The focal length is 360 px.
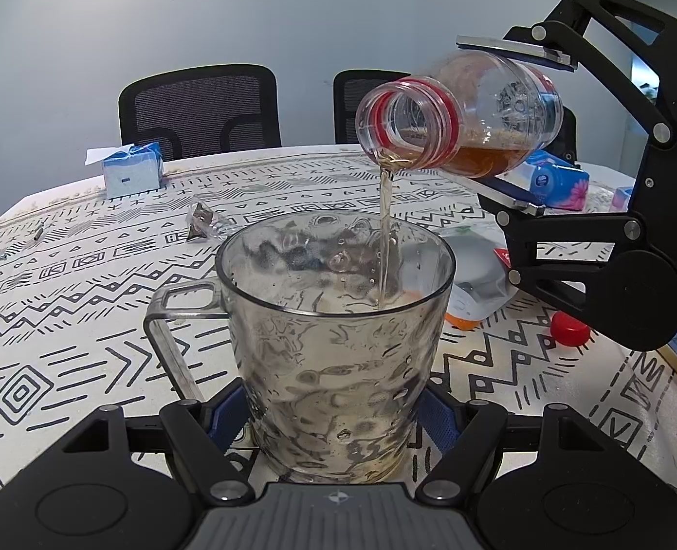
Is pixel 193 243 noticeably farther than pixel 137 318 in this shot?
Yes

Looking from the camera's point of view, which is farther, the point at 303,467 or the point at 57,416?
the point at 57,416

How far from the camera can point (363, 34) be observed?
1481 mm

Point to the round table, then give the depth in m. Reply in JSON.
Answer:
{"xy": [42, 311], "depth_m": 0.233}

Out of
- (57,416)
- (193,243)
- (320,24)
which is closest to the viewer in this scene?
(57,416)

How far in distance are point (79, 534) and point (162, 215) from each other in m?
0.45

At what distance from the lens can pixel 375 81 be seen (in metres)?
1.12

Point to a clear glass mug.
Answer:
[333, 340]

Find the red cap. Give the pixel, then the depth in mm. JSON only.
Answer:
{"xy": [568, 328], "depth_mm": 213}

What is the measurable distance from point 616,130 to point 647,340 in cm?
323.6

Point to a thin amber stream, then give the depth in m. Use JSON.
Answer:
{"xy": [385, 234], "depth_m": 0.137}

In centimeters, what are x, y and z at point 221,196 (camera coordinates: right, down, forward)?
(-16.5, -11.3, 48.9)

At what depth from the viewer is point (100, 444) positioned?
0.07 meters

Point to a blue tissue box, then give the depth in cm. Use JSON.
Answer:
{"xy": [131, 170], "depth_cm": 51.8}

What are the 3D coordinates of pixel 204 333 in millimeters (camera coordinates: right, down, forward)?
(-87, 37, 221)

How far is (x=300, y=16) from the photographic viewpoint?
1.35 m

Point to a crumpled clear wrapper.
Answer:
(203, 219)

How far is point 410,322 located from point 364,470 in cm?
6.7

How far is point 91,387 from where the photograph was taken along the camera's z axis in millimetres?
171

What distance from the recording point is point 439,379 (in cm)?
19.1

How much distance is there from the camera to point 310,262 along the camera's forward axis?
14.4 centimetres

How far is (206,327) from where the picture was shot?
0.742 feet

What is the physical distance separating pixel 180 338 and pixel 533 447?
20.7 centimetres
